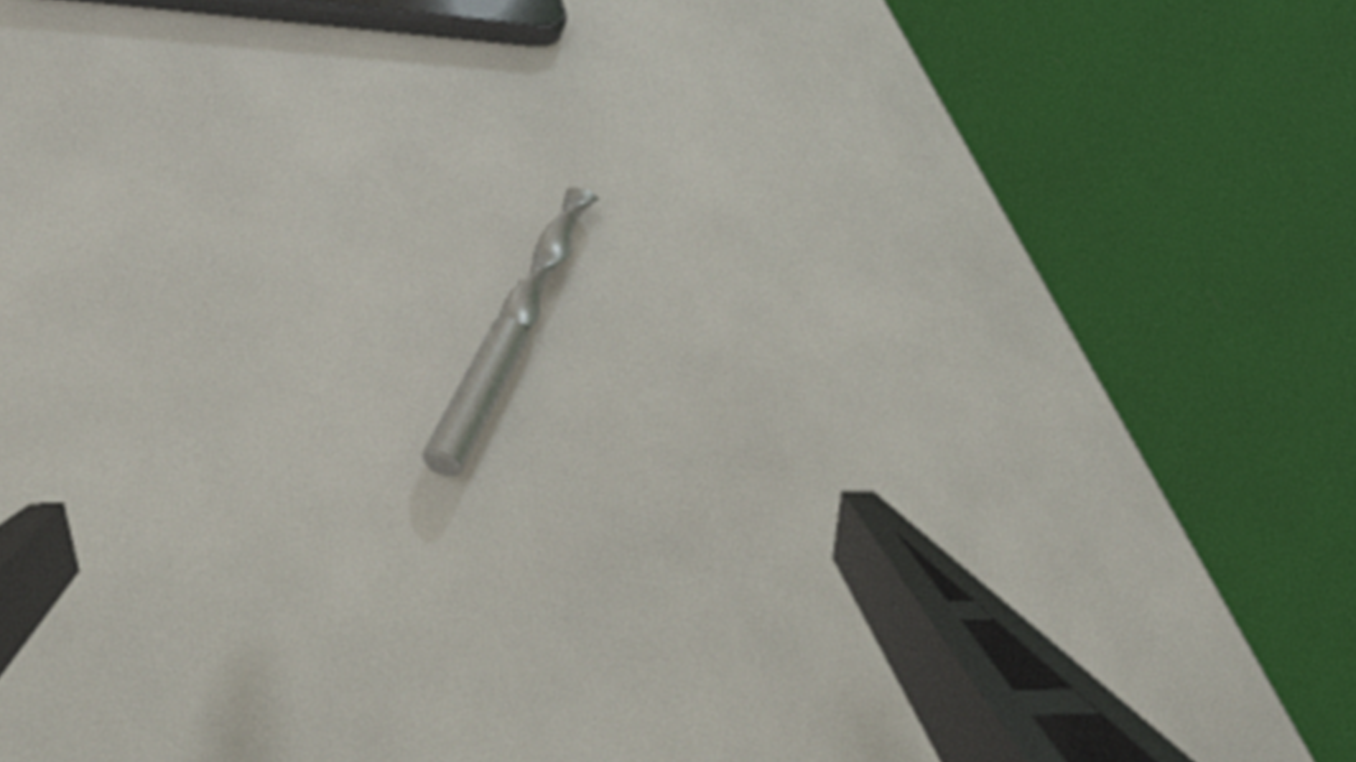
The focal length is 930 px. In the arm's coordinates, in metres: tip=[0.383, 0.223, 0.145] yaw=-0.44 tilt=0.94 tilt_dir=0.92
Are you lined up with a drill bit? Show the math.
Drill bit: at (503, 345)
Going straight down, the gripper lands at: (384, 654)
Gap right in the picture ≈ 0.021 m
Gap up in the picture ≈ 0.071 m
Picture right, in the arm's axes = (cos(yaw), sin(yaw)) = (cos(-0.44), sin(-0.44)) = (0.905, -0.426)
Picture up, in the arm's axes = (-sin(yaw), cos(yaw)) = (0.426, 0.905)
Move = gap right × picture right + gap up × picture up = 0.021 × (0.905, -0.426) + 0.071 × (0.426, 0.905) = (0.049, 0.055) m
Goal = tip + move = (0.383, 0.223) + (0.049, 0.055) = (0.432, 0.278) m
Distance to move = √(0.049² + 0.055²) = 0.074 m
Lined up (within 0.02 m)? 0.074 ≥ 0.02, so no
